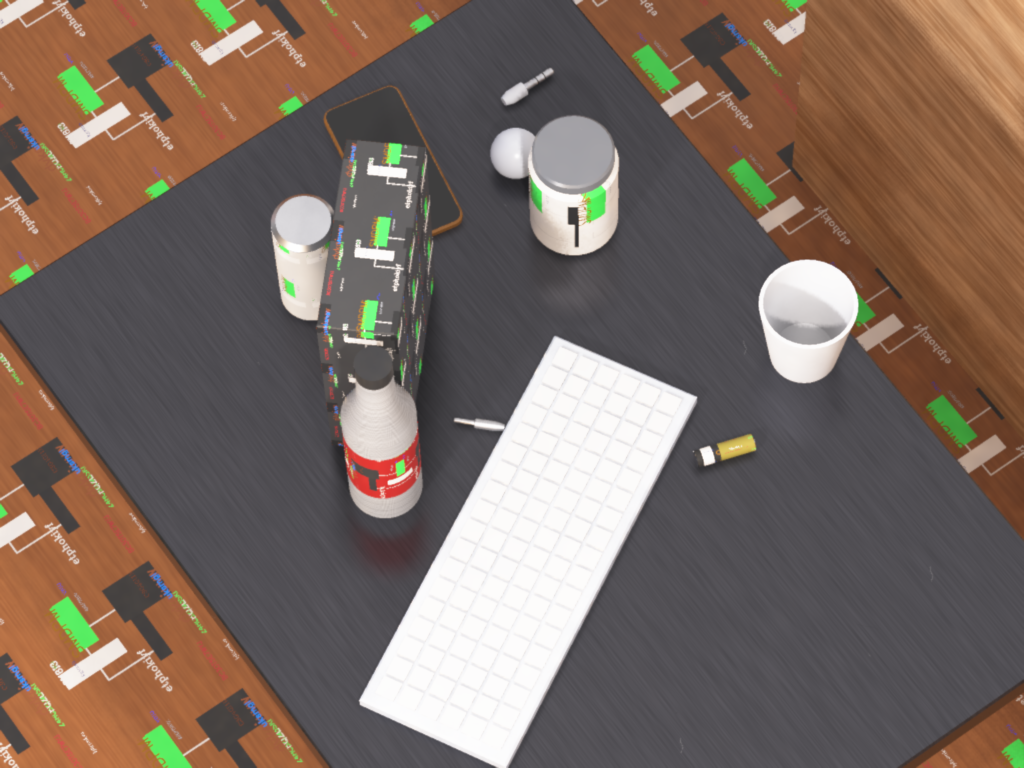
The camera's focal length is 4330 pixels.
| the cup near (807, 318) depth | 3.59m. |
| farther from lens, the spot at (138, 610) or the plug near (524, 88) | The spot at (138, 610). |
| measured depth of the battery near (724, 450) | 3.54m. |
| the ball near (512, 152) to the plug near (524, 88) straight line | 0.08m. |
| the spot at (612, 154) distance to camera | 3.54m. |
| camera-to-spot at (329, 80) distance | 4.57m. |
| the ball near (512, 152) depth (from camera) | 3.63m. |
